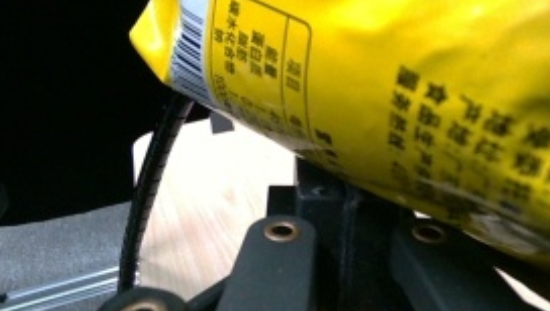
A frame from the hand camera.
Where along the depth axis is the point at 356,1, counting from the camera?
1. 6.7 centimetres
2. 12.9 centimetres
1
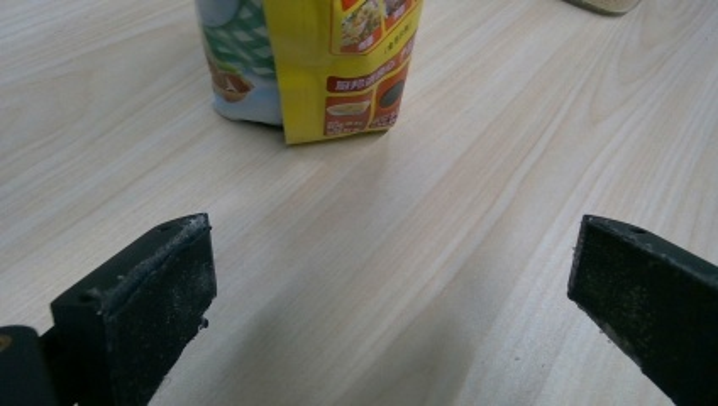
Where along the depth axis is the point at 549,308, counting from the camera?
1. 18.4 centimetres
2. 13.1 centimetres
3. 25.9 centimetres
2
